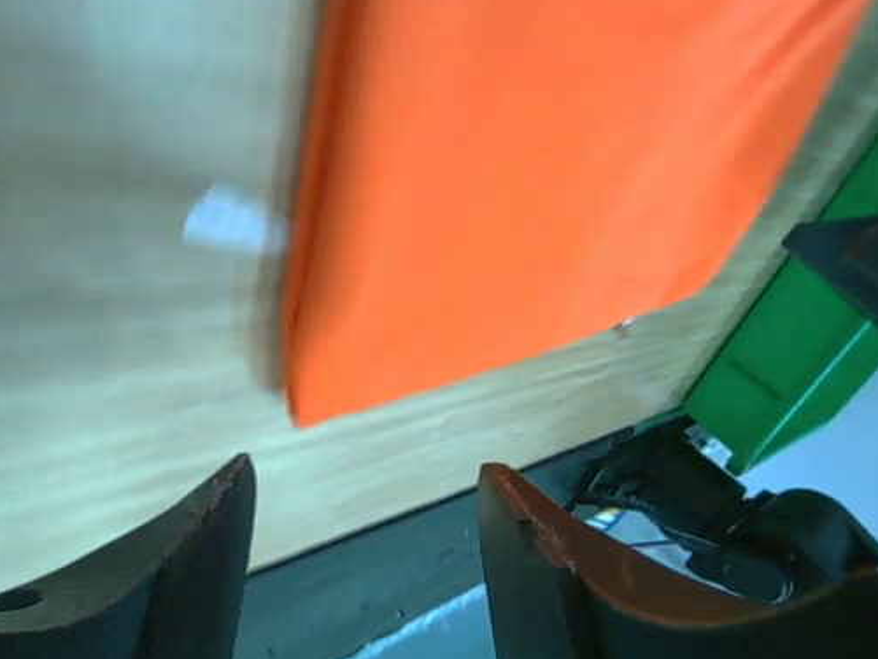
Q1. Please identify which of the green tray located at (801, 351) and the small white scrap located at (226, 219) is nearest the camera.
A1. the small white scrap

Q2. What's the actual width across the small white scrap located at (226, 219)?
A2. 1.3 centimeters

Q3. How far apart, point to point, are the green tray located at (801, 351) and the small white scrap located at (226, 219)?
A3. 40.6 centimeters

Q4. the depth at the orange cloth located at (545, 149)?
A4. 18.8 centimeters

